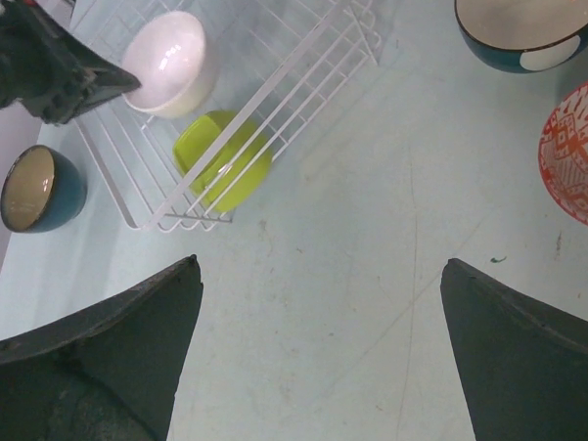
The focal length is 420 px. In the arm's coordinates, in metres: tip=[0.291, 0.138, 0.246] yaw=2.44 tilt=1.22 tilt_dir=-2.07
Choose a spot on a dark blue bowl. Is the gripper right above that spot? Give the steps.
Dark blue bowl: at (529, 59)
Spot straight below the gripper: (454, 307)
Offset right in the picture ≈ 0.082 m
Offset up in the picture ≈ 0.178 m
Picture right, in the arm's axes = (cos(yaw), sin(yaw)) = (cos(2.44), sin(2.44)) = (-0.764, 0.645)
Picture up, in the arm's axes = (-sin(yaw), cos(yaw)) = (-0.645, -0.764)
Move = offset right × picture right + offset up × picture up = 0.082 × (-0.764, 0.645) + 0.178 × (-0.645, -0.764) = (-0.177, -0.083) m
New position = tip + move = (0.291, 0.138) + (-0.177, -0.083) = (0.114, 0.055) m
Distance to move = √((-0.177)² + (-0.083)²) = 0.195 m
Lined up (within 0.02 m)? 0.195 ≥ 0.02, so no
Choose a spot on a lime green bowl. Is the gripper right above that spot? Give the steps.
Lime green bowl: at (201, 134)
Spot straight below the gripper: (454, 307)
Offset right in the picture ≈ -0.223 m
Offset up in the picture ≈ 0.176 m
Picture right, in the arm's axes = (cos(yaw), sin(yaw)) = (cos(2.44), sin(2.44)) = (-0.764, 0.645)
Picture up, in the arm's axes = (-sin(yaw), cos(yaw)) = (-0.645, -0.764)
Move = offset right × picture right + offset up × picture up = -0.223 × (-0.764, 0.645) + 0.176 × (-0.645, -0.764) = (0.057, -0.278) m
New position = tip + move = (0.291, 0.138) + (0.057, -0.278) = (0.348, -0.140) m
Distance to move = √(0.057² + (-0.278)²) = 0.284 m
Lined up (within 0.02 m)? 0.284 ≥ 0.02, so no
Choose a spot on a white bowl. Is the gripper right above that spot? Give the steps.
White bowl: at (169, 59)
Spot straight below the gripper: (454, 307)
Offset right in the picture ≈ -0.264 m
Offset up in the picture ≈ 0.269 m
Picture right, in the arm's axes = (cos(yaw), sin(yaw)) = (cos(2.44), sin(2.44)) = (-0.764, 0.645)
Picture up, in the arm's axes = (-sin(yaw), cos(yaw)) = (-0.645, -0.764)
Move = offset right × picture right + offset up × picture up = -0.264 × (-0.764, 0.645) + 0.269 × (-0.645, -0.764) = (0.028, -0.376) m
New position = tip + move = (0.291, 0.138) + (0.028, -0.376) = (0.319, -0.238) m
Distance to move = √(0.028² + (-0.376)²) = 0.377 m
Lined up (within 0.02 m)? 0.377 ≥ 0.02, so no
